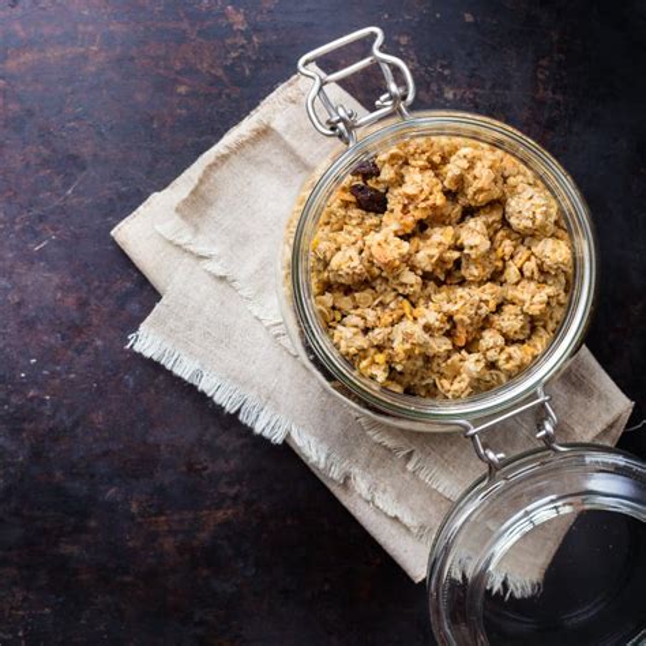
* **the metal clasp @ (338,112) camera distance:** 0.479m.
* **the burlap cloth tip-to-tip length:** 0.205m.
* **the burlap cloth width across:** 0.125m.
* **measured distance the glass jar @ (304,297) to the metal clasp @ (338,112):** 0.064m.
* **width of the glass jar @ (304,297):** 0.103m.
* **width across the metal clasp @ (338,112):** 0.036m.
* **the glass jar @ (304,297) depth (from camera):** 0.471m.
